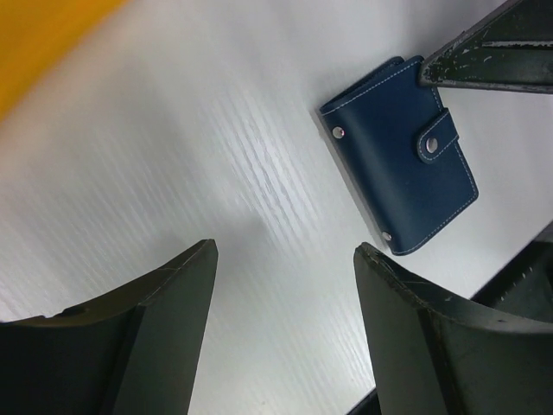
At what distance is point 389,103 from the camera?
197 millimetres

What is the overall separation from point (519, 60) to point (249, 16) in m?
0.15

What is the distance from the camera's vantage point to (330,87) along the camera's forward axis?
19.6 cm

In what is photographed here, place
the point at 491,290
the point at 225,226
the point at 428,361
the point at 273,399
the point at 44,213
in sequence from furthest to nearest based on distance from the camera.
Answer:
the point at 491,290 → the point at 273,399 → the point at 225,226 → the point at 44,213 → the point at 428,361

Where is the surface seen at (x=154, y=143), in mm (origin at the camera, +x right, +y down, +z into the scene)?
(-60, -31, 161)

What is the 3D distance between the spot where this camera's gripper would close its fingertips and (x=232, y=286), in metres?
0.05

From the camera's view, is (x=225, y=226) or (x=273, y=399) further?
(x=273, y=399)

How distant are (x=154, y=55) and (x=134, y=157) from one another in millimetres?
49

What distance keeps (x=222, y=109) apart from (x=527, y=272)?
29.2 centimetres

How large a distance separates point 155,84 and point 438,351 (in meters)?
0.15

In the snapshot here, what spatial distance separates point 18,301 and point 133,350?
0.11 metres

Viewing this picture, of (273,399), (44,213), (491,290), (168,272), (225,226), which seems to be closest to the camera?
(168,272)

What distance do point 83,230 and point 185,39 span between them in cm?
10.2

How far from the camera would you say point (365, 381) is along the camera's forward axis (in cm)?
22.9

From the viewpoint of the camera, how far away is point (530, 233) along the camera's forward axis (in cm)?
29.0

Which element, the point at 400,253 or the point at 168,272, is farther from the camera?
the point at 400,253

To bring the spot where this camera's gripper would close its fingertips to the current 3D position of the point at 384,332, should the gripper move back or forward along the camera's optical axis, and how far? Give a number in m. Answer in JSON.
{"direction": "back", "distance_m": 0.045}

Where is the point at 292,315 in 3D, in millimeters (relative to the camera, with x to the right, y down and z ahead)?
(7, 64, 200)

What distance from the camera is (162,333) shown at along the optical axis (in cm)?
8.7

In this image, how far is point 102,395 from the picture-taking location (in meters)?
0.07

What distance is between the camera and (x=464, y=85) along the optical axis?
19.7 centimetres

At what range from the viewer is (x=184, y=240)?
0.17 m

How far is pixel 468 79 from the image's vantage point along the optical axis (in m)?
0.20

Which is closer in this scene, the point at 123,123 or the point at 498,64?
the point at 123,123

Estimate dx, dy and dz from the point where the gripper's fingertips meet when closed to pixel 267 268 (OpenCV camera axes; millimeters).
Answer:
(-9, 15, 42)

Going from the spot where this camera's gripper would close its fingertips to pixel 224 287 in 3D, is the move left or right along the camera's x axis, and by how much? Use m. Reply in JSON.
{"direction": "left", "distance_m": 0.031}

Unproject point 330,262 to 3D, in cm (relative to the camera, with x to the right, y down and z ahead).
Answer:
(3.0, 3.3, 20.8)
